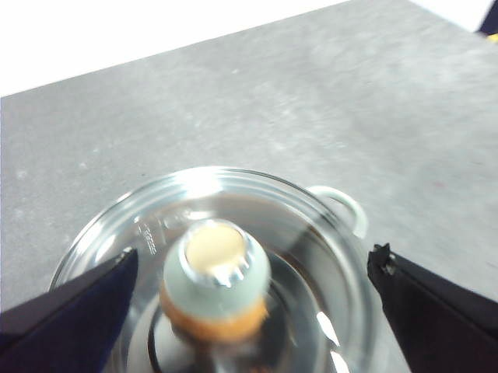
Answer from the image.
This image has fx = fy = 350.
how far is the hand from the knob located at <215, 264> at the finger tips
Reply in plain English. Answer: 85 mm in a straight line.
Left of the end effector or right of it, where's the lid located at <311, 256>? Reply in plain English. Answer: The answer is right.
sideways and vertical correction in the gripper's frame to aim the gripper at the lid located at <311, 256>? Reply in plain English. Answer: To line the gripper up with the lid located at <311, 256> in its own frame, it should move 53 mm to the right and 105 mm down.
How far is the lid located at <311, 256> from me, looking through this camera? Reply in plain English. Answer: Its depth is about 330 mm.
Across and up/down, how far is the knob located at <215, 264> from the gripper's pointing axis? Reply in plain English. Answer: The gripper should go 23 mm to the left and 47 mm down.
